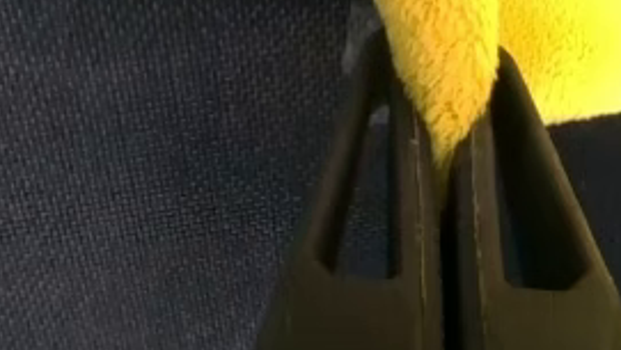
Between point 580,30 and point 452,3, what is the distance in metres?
0.042

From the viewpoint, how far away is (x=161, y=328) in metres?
0.149

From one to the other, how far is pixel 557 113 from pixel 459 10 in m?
0.047

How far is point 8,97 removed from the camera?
123mm

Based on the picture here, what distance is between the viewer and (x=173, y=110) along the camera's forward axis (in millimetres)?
130

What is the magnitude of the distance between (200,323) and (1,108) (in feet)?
0.185

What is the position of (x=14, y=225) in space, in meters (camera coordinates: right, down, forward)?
(-0.052, 0.009, 0.134)

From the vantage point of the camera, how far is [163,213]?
0.453 ft

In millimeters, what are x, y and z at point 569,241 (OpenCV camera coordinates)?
(33, 8, 93)

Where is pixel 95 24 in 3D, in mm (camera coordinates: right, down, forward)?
(-35, -25, 121)

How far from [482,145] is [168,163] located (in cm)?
5.7

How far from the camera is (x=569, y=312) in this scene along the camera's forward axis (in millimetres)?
85

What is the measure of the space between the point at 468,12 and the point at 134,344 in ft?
0.300

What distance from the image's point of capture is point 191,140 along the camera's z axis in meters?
0.133

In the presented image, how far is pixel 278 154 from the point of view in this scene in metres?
0.138

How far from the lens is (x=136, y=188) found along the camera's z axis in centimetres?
13.5

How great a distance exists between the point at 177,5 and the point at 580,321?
3.10 inches

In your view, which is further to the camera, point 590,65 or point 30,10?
point 590,65

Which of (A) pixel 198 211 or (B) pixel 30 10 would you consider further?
(A) pixel 198 211

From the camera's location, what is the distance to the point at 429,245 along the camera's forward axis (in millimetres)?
93
